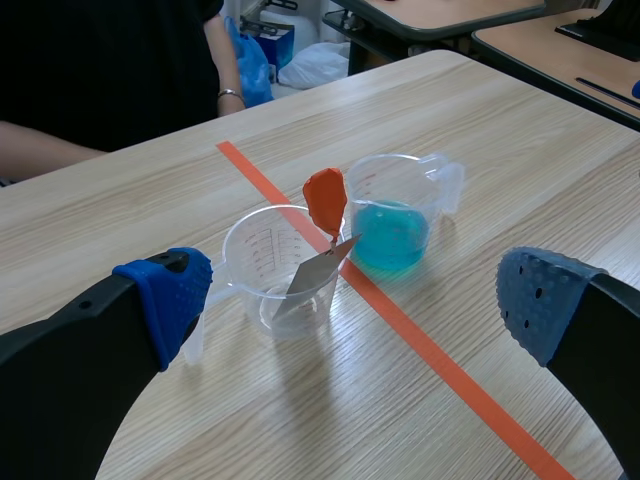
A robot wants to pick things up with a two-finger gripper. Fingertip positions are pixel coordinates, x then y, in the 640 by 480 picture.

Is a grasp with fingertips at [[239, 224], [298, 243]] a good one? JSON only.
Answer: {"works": true}

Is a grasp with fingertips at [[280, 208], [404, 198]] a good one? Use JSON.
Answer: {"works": false, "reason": "off_balance"}

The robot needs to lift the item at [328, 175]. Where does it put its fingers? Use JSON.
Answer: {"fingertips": [[321, 167], [371, 247]]}

